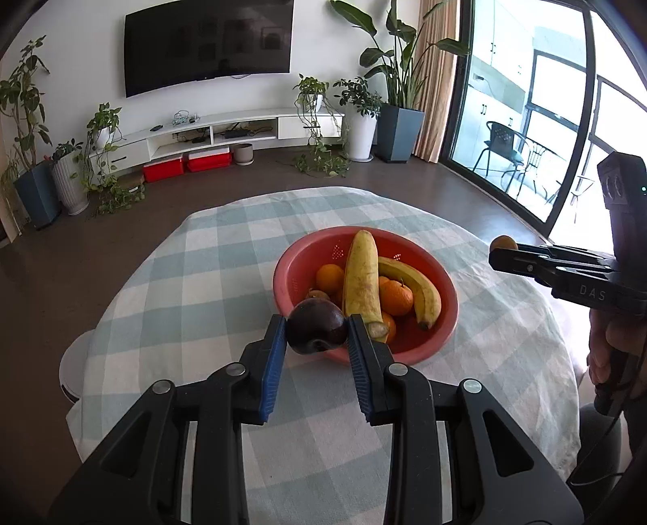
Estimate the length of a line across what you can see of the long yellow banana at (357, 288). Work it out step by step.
True span ≈ 3.8 cm
Endpoints: (342, 291), (379, 285)
Span in the image = √((379 - 342)² + (291 - 285)²) = 37 px
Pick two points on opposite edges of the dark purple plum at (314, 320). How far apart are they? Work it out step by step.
True span ≈ 2.6 cm
Endpoints: (311, 298), (319, 351)
Span in the image = √((319 - 311)² + (351 - 298)²) = 54 px
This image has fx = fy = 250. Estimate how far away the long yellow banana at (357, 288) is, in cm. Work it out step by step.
Distance = focal length × true span / span in the image = 250 × 3.8 / 37 = 25.7 cm
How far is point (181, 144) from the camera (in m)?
1.633
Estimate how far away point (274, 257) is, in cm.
35.3
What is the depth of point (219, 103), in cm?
163.6
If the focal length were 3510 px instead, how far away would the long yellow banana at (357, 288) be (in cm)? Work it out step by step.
Distance = focal length × true span / span in the image = 3510 × 3.8 / 37 = 360.5 cm
